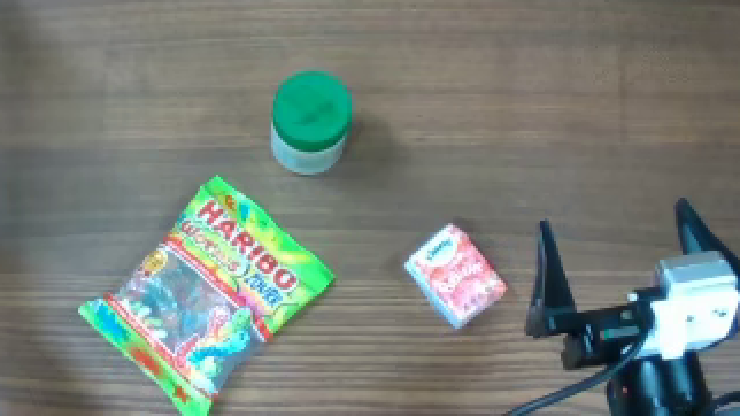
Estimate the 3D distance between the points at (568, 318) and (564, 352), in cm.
5.4
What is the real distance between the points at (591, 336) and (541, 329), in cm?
3.4
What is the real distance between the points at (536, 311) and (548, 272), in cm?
4.4
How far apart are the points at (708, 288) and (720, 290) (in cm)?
1.7
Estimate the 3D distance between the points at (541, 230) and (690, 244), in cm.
10.5
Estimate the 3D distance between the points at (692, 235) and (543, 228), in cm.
10.7
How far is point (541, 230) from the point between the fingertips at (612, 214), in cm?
5.2
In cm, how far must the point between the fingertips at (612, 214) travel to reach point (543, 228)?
5.3
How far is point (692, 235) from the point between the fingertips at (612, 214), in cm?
5.7
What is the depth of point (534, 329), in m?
0.718
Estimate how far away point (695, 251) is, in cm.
73.6
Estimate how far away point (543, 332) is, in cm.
70.0
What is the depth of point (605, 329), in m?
0.679
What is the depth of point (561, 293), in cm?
69.3
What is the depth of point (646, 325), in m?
0.678
